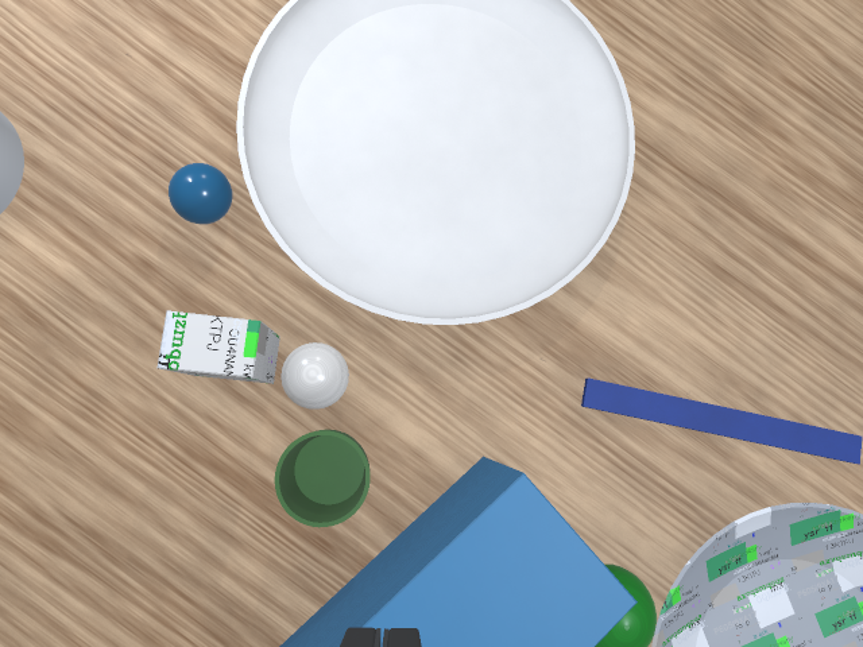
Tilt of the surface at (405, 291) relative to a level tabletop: 26 degrees
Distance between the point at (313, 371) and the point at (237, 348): 52 millimetres
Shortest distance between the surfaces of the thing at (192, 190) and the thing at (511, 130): 11 millimetres
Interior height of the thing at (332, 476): 57 millimetres
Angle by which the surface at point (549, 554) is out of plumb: 90 degrees
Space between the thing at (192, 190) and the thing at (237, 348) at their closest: 67 millimetres
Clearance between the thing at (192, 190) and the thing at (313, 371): 102 millimetres
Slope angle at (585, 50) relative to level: 37 degrees
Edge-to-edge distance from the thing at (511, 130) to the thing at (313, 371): 31 millimetres
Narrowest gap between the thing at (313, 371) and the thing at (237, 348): 7 millimetres
